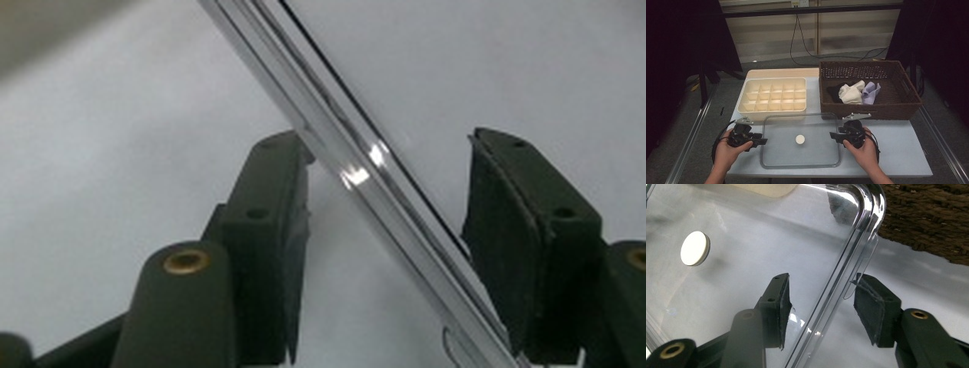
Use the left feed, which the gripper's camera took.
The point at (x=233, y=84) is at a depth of fourteen centimetres.
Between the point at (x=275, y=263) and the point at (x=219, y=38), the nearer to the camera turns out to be the point at (x=275, y=263).
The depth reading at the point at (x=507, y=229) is eight centimetres.
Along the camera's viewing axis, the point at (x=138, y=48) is fourteen centimetres out.
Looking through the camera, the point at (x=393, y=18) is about fifteen centimetres away.
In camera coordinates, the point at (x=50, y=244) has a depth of twelve centimetres.
